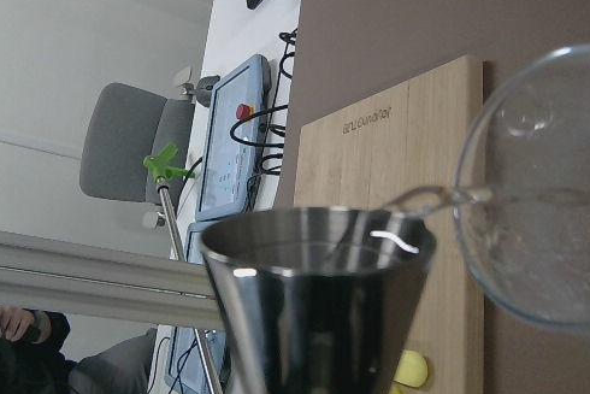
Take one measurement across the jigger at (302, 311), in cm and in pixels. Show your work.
Physical size ≈ 6.0 cm
Opposite edges: (220, 311), (414, 311)
Size in pixels = 414 - 220 = 194 px
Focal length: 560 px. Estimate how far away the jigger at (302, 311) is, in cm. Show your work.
Distance from the camera = focal length * physical size / size in pixels = 560 * 6.0 / 194 = 17.3 cm
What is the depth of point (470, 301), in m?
0.36
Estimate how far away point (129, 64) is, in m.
2.63
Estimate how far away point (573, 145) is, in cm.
15.6
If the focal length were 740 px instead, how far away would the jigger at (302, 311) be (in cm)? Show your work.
Distance from the camera = focal length * physical size / size in pixels = 740 * 6.0 / 194 = 22.9 cm
